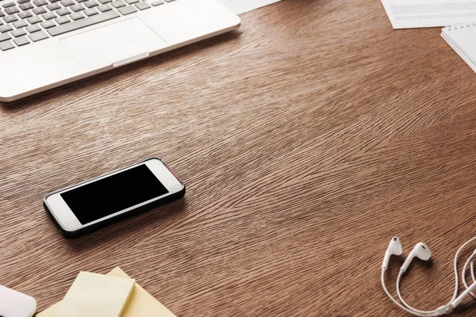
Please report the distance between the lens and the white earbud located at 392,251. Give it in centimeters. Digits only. 82.1
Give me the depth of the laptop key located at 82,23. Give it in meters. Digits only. 1.077
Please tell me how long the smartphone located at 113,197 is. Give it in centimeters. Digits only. 12.0
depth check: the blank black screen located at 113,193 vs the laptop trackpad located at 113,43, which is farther laptop trackpad
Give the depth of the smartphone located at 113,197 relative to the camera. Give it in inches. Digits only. 33.5
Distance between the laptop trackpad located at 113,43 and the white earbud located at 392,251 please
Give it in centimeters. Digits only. 41.9
